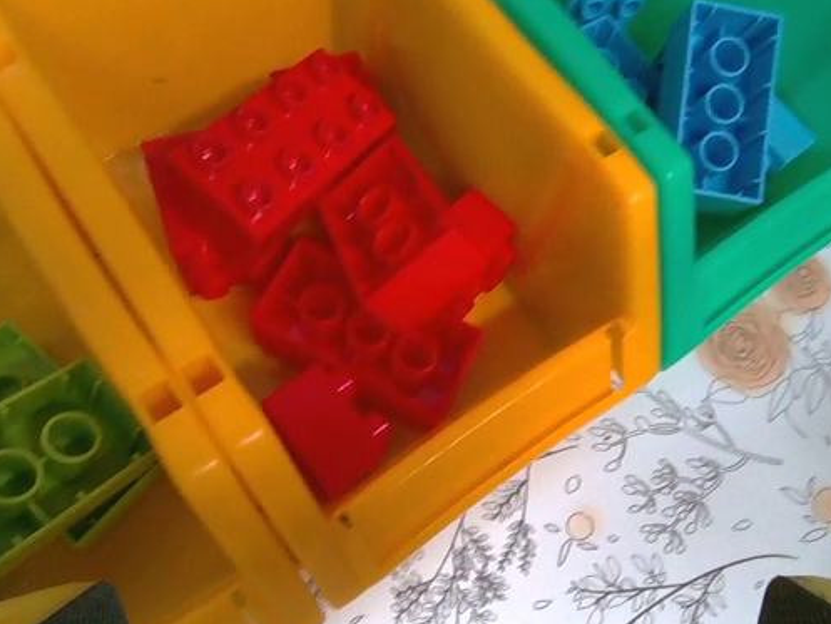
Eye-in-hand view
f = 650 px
(1) After a horizontal mirror of the image, is the blue brick located at [721, 52] found to the left or right of the red lego located at [310, 320]? Format: JSON
Solution: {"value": "left"}
(2) In a y-up frame laid over the photo, is the y component of the offset vector from the red lego located at [310, 320] toward the blue brick located at [721, 52] negative or positive? Format: JSON
Solution: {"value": "positive"}
(3) If a cloth were dragged sideways across the view toward the left, which would be the final one it met, the red lego located at [310, 320] or the blue brick located at [721, 52]? Format: JSON
Solution: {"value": "the red lego"}
